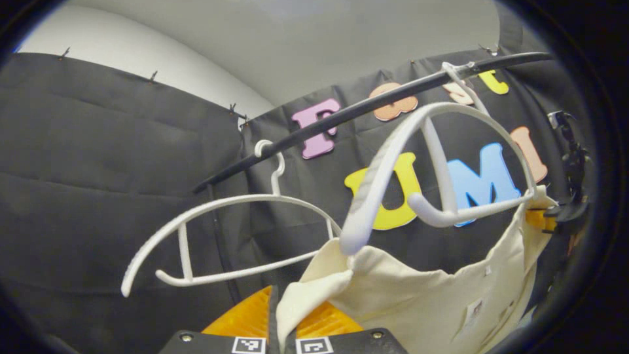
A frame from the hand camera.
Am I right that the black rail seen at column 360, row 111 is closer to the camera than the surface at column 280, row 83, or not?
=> yes
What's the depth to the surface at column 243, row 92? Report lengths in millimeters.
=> 2081 millimeters
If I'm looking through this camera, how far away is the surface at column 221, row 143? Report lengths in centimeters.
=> 109.2 centimeters
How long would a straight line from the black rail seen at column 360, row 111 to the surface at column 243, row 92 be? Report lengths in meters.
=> 2.243 meters
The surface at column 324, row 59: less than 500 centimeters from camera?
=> yes
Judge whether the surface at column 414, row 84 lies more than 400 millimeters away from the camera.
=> no
